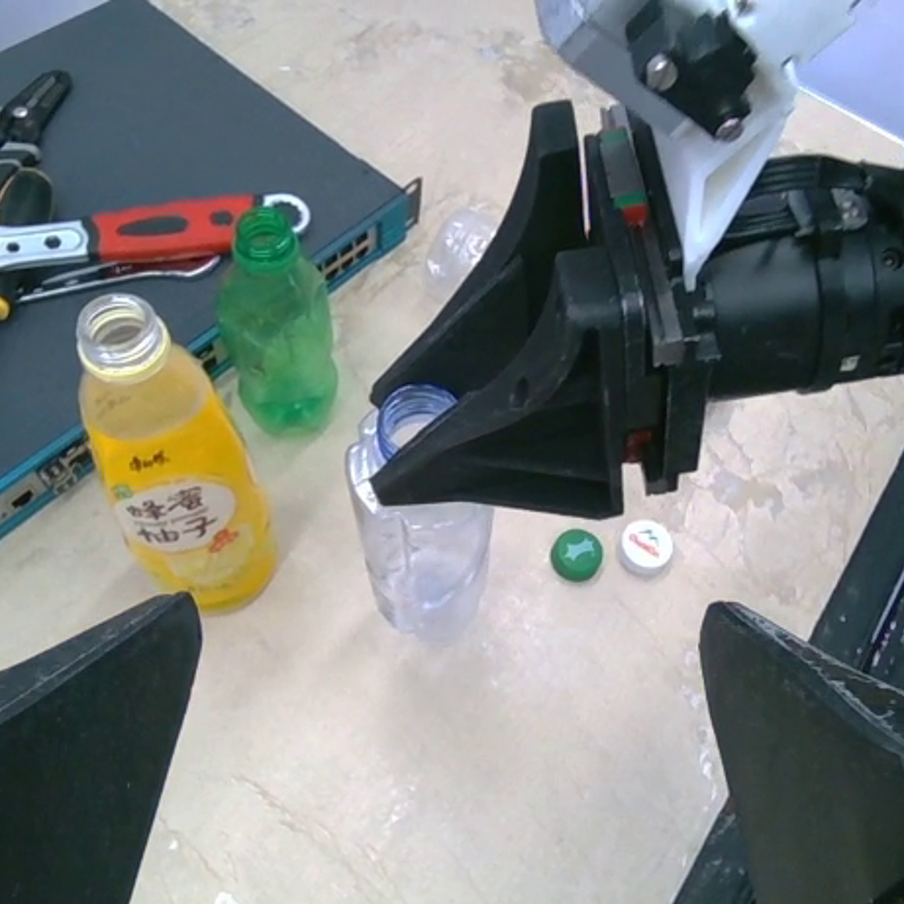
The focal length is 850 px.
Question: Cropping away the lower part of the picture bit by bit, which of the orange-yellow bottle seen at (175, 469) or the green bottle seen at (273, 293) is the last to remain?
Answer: the green bottle

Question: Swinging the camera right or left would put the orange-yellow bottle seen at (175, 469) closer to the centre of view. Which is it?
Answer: left

